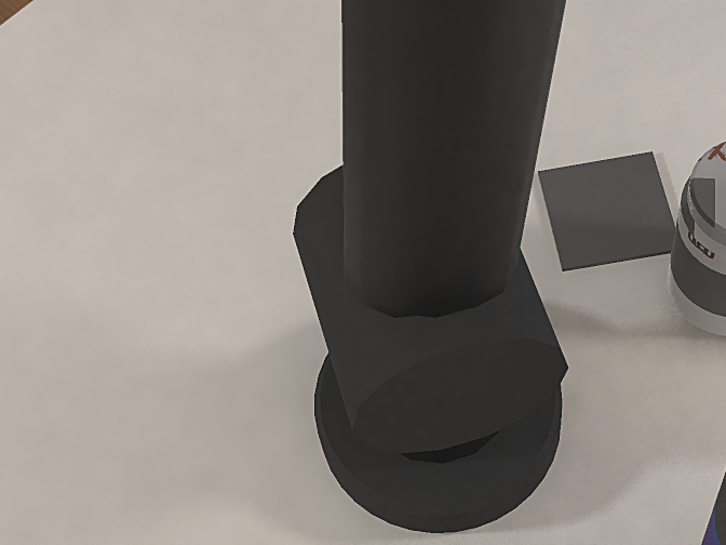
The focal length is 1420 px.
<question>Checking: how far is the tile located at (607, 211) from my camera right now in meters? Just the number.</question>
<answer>0.908</answer>
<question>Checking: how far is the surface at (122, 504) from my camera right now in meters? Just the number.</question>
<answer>0.841</answer>
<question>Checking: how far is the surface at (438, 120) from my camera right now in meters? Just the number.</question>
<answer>0.531</answer>
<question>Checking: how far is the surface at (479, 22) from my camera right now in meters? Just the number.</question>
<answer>0.485</answer>
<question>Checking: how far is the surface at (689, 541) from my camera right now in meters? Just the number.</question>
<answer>0.799</answer>
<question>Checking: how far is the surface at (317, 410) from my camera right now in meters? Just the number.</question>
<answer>0.824</answer>
